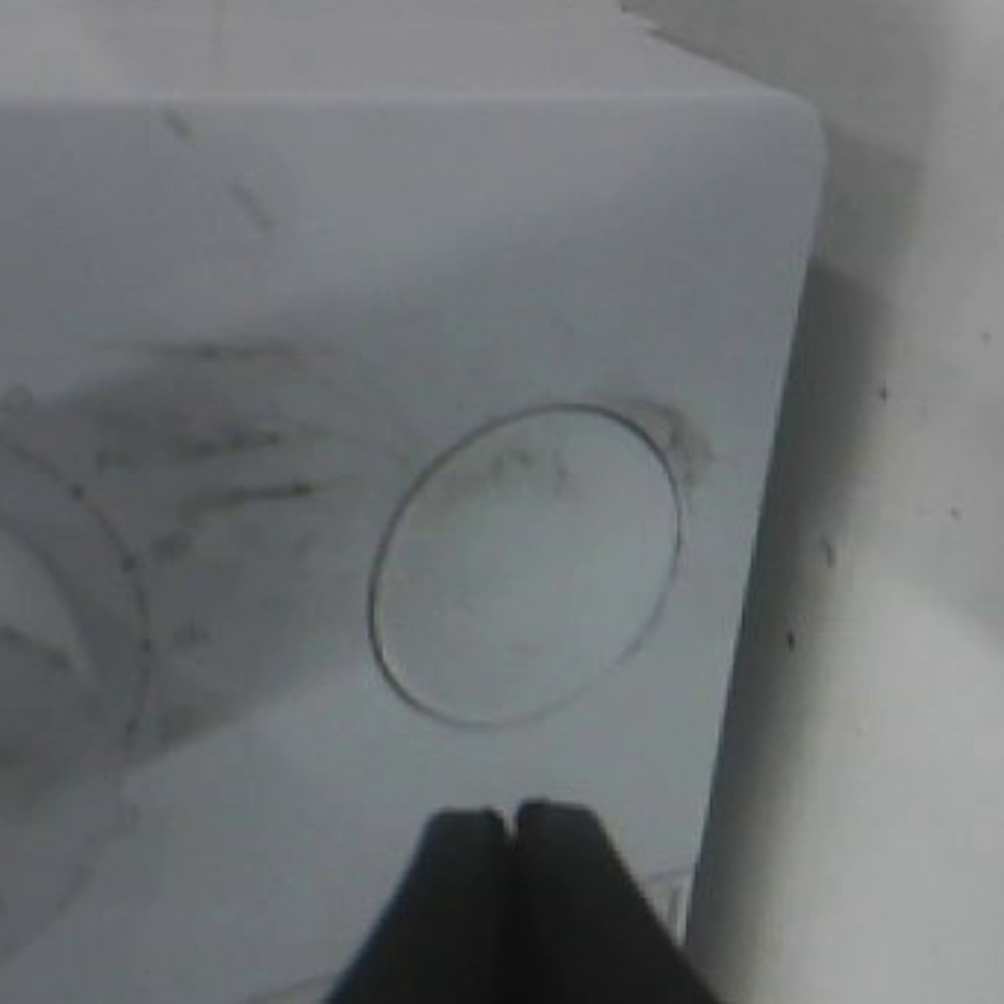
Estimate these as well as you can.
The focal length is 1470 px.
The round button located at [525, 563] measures 3.6 cm across.
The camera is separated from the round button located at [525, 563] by 15.1 cm.
